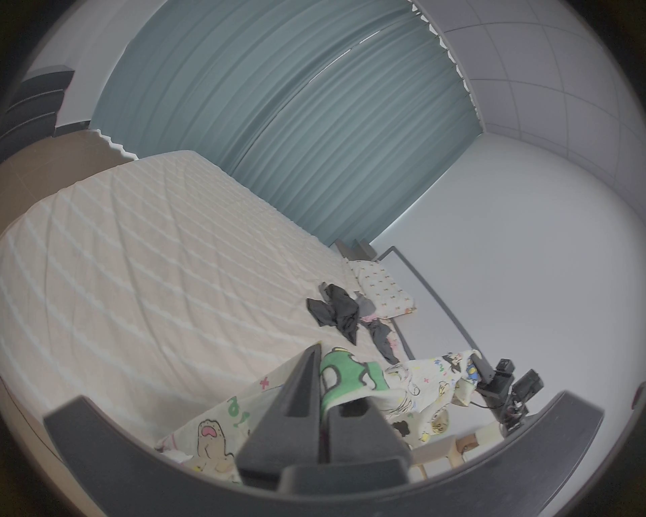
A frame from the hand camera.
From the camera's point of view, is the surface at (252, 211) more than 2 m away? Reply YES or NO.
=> NO
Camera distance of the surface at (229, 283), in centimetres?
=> Its depth is about 50.4 cm.
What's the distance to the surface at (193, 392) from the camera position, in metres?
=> Estimated at 0.225 m.
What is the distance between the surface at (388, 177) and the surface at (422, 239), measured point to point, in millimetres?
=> They're about 733 mm apart.
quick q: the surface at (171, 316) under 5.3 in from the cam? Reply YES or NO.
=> NO
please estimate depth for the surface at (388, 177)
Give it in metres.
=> Roughly 1.661 m.
